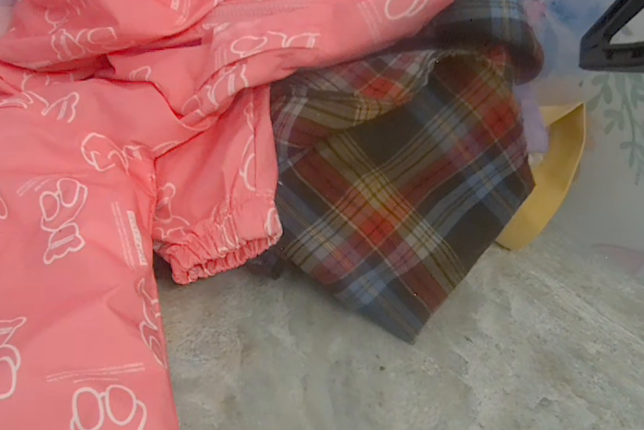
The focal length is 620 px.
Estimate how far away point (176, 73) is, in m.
0.454
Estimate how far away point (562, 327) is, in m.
0.496
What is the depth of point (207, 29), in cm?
46.9
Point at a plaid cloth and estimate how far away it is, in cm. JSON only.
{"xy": [398, 130], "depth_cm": 41.7}
